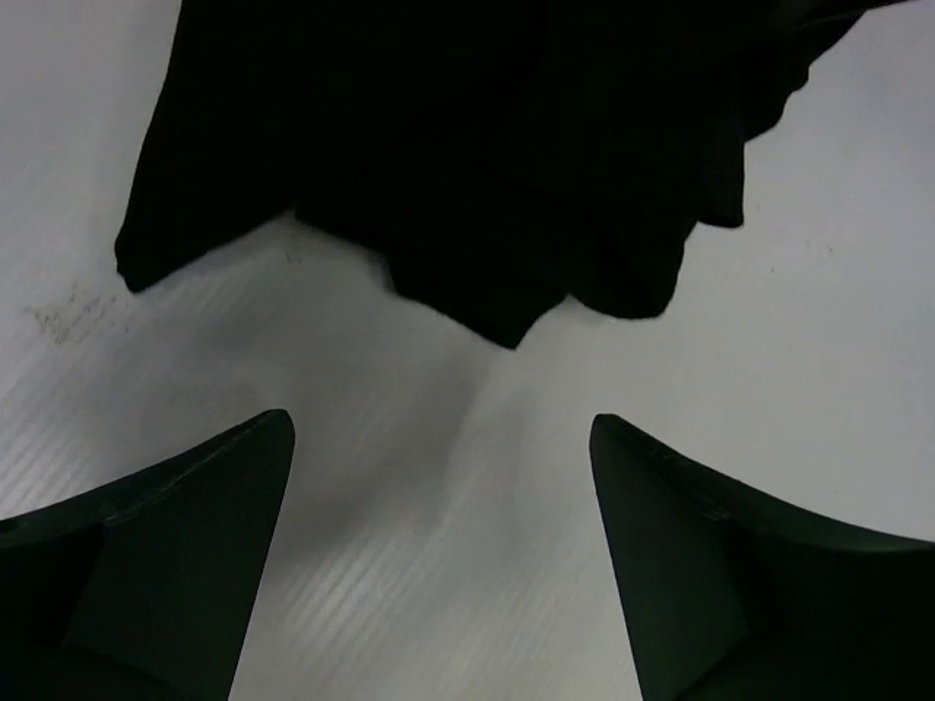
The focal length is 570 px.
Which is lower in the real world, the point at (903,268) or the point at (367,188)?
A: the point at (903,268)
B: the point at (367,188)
A
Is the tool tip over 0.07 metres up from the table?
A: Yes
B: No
B
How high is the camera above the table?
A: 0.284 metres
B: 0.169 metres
B
